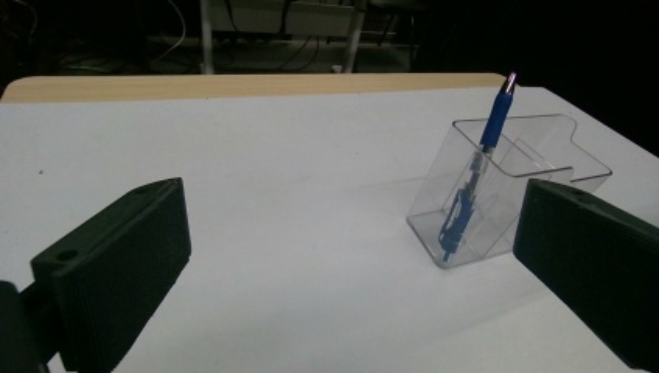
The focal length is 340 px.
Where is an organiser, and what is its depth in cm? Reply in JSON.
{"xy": [460, 218], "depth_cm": 24.0}
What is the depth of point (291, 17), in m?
1.561
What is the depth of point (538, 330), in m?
0.244
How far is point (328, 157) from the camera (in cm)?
34.7
